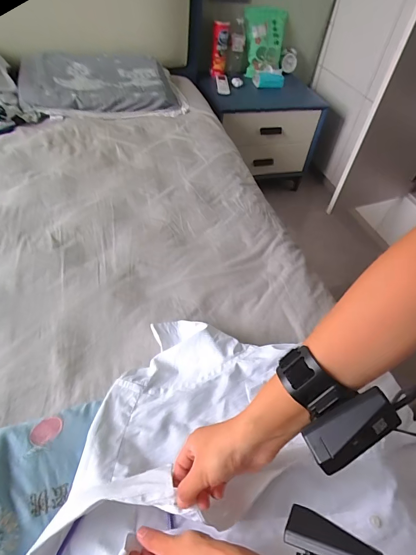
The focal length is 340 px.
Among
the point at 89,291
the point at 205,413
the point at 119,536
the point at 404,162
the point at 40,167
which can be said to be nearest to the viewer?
the point at 119,536

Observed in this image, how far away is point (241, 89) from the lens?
59.24 inches

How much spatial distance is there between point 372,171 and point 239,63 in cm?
85.7

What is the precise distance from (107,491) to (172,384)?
0.549 feet

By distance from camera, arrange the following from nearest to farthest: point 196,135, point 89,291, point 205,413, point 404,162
point 205,413 < point 89,291 < point 196,135 < point 404,162

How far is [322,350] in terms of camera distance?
0.918 feet

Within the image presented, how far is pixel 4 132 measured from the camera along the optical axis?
1050 millimetres

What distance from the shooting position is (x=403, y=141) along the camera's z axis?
44.66 inches

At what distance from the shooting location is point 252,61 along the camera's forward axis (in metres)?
1.599

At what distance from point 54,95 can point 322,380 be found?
48.58 inches

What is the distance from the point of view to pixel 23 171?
0.920 m

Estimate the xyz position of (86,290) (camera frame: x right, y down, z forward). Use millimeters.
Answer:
(-240, 26, 669)

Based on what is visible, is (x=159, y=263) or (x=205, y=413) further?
(x=159, y=263)

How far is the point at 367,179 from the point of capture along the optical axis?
1.246m

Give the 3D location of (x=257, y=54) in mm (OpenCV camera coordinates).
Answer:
(229, -1041, 1587)

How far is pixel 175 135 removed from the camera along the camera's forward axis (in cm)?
112.5

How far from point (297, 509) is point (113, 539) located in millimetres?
211

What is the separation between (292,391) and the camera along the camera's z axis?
0.283 meters

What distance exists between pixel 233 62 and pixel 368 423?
1753mm

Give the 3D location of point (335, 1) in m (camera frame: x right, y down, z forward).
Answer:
(0.495, -1.069, 1.316)

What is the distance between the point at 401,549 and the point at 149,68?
146.6 cm

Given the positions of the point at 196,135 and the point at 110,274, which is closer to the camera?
the point at 110,274

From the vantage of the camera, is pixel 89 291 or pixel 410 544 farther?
pixel 89 291
